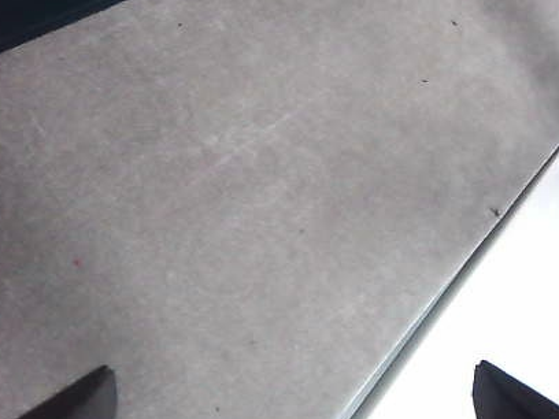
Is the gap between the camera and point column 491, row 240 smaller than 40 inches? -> Yes.
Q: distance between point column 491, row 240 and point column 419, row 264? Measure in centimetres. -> 7.1 centimetres.
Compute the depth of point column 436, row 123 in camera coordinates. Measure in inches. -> 17.3 inches.
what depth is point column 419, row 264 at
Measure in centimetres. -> 38.5 centimetres.
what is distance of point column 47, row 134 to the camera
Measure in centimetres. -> 31.8 centimetres.
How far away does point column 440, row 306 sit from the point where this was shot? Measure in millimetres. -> 384 millimetres.
